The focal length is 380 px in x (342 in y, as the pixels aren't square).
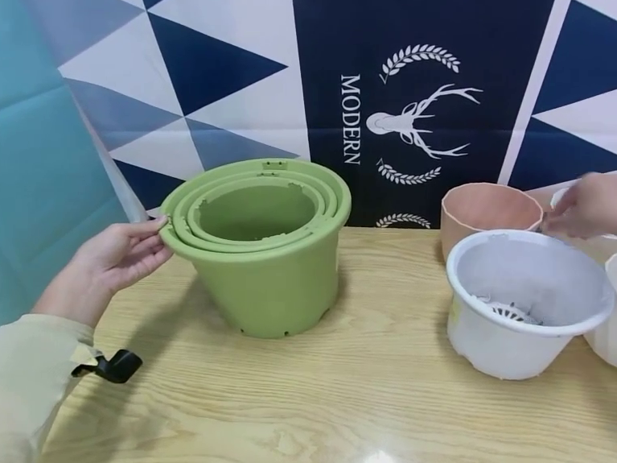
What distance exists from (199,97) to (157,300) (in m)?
0.350

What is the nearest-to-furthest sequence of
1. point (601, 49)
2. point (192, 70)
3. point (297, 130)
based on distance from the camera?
point (601, 49), point (192, 70), point (297, 130)

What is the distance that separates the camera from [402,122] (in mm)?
551

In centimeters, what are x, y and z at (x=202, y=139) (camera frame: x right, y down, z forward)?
(-16.9, -16.4, 62.6)

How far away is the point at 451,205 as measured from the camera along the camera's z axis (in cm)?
61.3

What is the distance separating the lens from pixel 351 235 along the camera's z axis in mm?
711

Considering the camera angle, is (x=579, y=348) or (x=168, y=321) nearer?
(x=579, y=348)

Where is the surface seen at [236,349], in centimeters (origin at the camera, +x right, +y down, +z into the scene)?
(-9.6, 17.6, 52.5)

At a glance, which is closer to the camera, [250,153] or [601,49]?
[601,49]

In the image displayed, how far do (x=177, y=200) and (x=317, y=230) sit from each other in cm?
19.8

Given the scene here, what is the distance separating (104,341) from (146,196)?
0.358 m

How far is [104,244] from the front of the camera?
40.0 cm

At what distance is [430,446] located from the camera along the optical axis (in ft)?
1.286

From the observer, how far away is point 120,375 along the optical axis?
36.0cm

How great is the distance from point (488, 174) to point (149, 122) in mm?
540

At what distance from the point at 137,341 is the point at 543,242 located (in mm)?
557

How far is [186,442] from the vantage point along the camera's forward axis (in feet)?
1.432

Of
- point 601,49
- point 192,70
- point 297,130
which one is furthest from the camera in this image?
point 297,130

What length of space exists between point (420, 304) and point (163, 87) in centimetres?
50.9

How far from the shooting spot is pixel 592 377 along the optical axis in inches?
17.01

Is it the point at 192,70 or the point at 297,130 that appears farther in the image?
the point at 297,130

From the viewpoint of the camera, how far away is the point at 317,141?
59.7 cm

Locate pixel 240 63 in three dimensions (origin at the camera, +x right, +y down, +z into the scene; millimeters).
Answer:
(-91, -253, 526)
